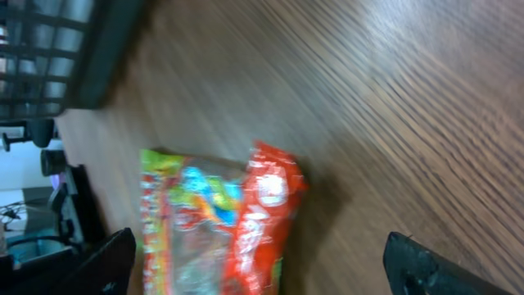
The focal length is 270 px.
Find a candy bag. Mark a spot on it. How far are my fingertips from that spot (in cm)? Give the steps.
Where the fingertips would meet: at (259, 244), depth ≈ 9.5 cm
Candy bag: at (273, 185), depth ≈ 12.5 cm
Ahead = object depth - fingertip depth = 12.5 - 9.5 = 3.0 cm
Right of the fingertips ≈ 0.7 cm
Down from the fingertips ≈ -1.7 cm
Straight-line distance = √(ahead² + right² + down²) = √(3.0² + 0.7² + (-1.7)²) = 3.5 cm
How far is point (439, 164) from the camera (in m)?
0.113
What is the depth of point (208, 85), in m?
0.204
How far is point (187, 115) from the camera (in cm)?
22.3
